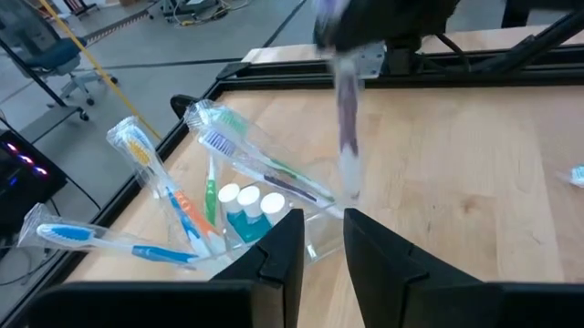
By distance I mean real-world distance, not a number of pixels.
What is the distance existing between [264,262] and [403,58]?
0.480 meters

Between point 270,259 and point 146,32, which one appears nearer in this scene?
point 270,259

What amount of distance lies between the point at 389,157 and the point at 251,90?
13.22 inches

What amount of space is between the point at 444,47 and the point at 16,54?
354.1 cm

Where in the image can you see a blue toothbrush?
(159, 253)

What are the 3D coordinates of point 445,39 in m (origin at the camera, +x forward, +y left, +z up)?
(0.485, -0.251, 0.212)

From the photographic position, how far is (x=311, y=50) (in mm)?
648

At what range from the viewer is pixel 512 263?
264 mm

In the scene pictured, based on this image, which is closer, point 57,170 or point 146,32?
point 57,170

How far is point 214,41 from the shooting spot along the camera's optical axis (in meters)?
3.164

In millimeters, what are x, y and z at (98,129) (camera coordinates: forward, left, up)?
(2521, 1690, 322)

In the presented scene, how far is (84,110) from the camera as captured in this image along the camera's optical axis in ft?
9.147

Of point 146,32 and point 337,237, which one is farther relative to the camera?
point 146,32

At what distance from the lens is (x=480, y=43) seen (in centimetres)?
50.8

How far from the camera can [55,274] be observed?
380 millimetres

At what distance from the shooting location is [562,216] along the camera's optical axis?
11.08 inches

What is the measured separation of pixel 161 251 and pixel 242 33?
3263mm

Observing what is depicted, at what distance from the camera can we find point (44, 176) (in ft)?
6.619
